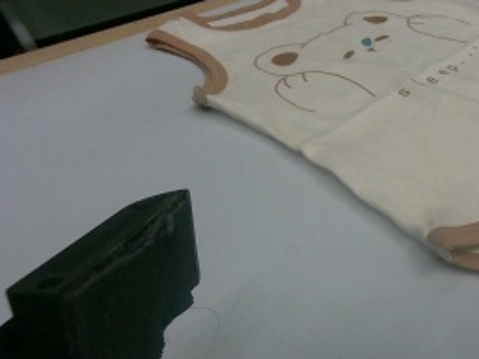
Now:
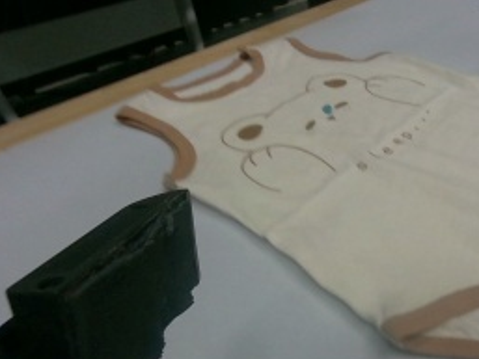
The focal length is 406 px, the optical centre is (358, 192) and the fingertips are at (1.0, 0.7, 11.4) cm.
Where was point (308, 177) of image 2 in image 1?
[346, 100]
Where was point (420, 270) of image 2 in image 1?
[469, 190]
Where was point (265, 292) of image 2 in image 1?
[298, 202]
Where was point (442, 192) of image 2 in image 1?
out of view
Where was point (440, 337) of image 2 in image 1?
out of view
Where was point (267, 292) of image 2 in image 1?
[300, 202]
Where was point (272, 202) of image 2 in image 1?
[307, 120]
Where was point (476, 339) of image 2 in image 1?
out of view
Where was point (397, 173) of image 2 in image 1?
[443, 101]
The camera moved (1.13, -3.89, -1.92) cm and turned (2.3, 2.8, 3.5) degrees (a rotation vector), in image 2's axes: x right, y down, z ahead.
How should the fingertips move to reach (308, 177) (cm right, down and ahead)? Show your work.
In image 1: (346, 100)
Lens distortion: small
Corrected for the turn = (346, 100) rotated by (-2.3, -2.8, -3.5) degrees = (321, 118)
Disparity in y = 118 - 177 = -59 px
Pixels from centre = 118 - 192 = -74 px
Depth = (focal length × move down - pixels from centre × move ahead) / disparity = (406 × (-3.89) - (-74) × (-1.92)) / (-59) = (-1579.34 - 142.08) / (-59) = -1721.42 / (-59) = 29.2 cm
Right of the camera = (x - centre x) × depth / focal length = (308 - 358) × 29.2 / 406 = -3.6 cm
Down from the camera = (y - centre y) × depth / focal length = (177 - 192) × 29.2 / 406 = -1.1 cm
Offset = (right, down, depth) - fingertips = (-3.6, -1.1, 29.2) - (1.0, 0.7, 11.4) = (-4.6, -1.8, 17.8) cm
Between the fingers? no
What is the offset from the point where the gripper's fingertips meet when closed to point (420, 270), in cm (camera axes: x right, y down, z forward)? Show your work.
In image 1: (469, 190)
Lens distortion: small
Corrected for the turn = (469, 190) rotated by (-2.3, -2.8, -3.5) degrees = (448, 200)
Disparity in y = 200 - 270 = -70 px
Pixels from centre = 200 - 192 = 8 px
Depth = (focal length × move down - pixels from centre × move ahead) / disparity = (406 × (-3.89) - 8 × (-1.92)) / (-70) = (-1579.34 - (-15.36)) / (-70) = -1563.98 / (-70) = 22.3 cm
Right of the camera = (x - centre x) × depth / focal length = (420 - 358) × 22.3 / 406 = 3.4 cm
Down from the camera = (y - centre y) × depth / focal length = (270 - 192) × 22.3 / 406 = 4.3 cm
Offset = (right, down, depth) - fingertips = (3.4, 4.3, 22.3) - (1.0, 0.7, 11.4) = (2.4, 3.6, 10.9) cm
Between the fingers? no
